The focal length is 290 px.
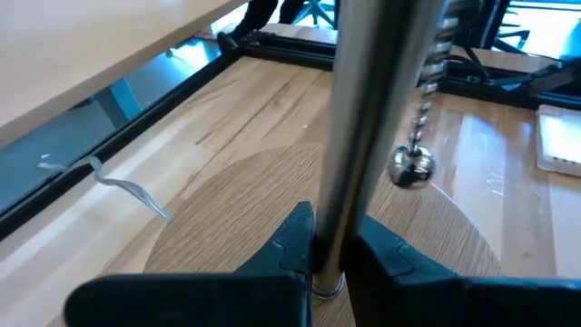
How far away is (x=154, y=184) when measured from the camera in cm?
38.3

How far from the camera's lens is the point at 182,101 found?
520mm

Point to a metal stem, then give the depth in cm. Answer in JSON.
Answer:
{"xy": [363, 119], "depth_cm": 5.5}

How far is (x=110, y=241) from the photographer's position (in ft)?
1.071

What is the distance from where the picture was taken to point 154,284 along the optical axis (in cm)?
3.6

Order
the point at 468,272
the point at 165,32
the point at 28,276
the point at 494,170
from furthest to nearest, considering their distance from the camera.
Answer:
the point at 165,32 → the point at 494,170 → the point at 28,276 → the point at 468,272

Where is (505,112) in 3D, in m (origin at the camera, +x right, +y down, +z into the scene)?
(0.316, -0.080, 0.434)

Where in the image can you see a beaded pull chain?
(419, 128)

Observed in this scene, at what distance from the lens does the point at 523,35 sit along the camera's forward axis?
80.99 inches

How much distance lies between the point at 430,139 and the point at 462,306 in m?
0.408

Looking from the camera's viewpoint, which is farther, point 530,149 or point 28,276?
point 530,149

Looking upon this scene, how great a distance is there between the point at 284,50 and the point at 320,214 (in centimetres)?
58.1

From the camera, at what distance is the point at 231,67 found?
60.1cm

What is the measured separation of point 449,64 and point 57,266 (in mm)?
606

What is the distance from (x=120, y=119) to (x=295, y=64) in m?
0.336

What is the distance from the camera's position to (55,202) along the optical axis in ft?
1.227

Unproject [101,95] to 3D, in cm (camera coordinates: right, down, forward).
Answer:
(-33.8, -12.4, 51.3)

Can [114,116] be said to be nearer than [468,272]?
No

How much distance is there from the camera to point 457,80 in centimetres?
46.7
